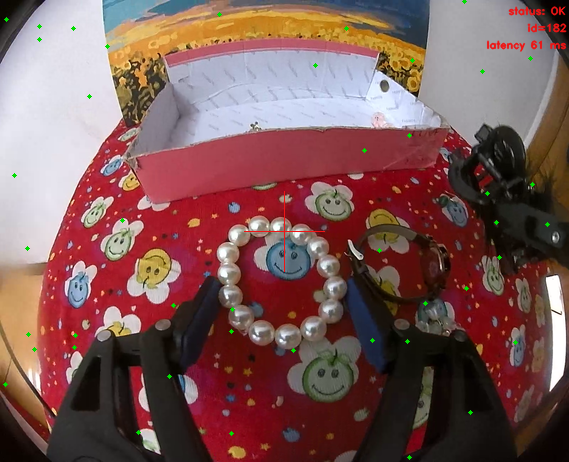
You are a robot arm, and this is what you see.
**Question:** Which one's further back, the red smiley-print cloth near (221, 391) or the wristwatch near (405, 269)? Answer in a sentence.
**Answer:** The wristwatch is deeper.

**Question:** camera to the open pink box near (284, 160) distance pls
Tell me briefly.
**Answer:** 144 mm.

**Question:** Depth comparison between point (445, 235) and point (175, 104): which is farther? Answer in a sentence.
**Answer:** Point (175, 104) sits farther back.

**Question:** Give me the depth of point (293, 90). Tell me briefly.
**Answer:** Depth: 252 mm.

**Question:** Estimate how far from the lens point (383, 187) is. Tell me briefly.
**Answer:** 166 mm, roughly.

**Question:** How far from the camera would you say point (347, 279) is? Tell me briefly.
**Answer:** 122 mm from the camera.

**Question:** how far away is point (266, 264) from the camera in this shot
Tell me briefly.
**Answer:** Roughly 128 mm from the viewpoint.

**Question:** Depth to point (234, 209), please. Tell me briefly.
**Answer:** Estimated at 150 mm.

